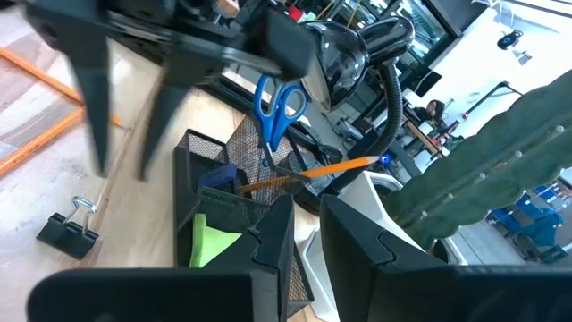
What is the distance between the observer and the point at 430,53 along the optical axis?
4.634 metres

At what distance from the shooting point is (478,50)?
4.355 metres

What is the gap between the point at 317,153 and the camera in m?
0.624

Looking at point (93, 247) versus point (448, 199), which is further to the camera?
point (448, 199)

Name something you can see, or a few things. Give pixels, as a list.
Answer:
- pencil (332, 166)

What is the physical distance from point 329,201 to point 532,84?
531.5 cm

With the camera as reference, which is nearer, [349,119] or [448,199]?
[448,199]

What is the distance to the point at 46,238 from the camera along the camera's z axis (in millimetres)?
198

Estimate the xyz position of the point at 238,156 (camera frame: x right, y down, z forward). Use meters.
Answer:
(-0.055, -0.003, 0.349)

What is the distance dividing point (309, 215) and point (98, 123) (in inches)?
13.92

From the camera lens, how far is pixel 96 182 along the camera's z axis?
0.258 m

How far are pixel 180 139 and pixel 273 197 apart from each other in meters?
0.156

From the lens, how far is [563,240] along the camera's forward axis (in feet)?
15.116

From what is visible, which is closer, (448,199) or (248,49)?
(248,49)

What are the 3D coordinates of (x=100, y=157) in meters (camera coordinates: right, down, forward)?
(-0.094, 0.000, 0.147)

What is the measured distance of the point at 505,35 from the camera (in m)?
4.215

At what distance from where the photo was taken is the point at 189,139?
33.9 centimetres

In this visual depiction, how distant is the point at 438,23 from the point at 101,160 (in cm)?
558.0
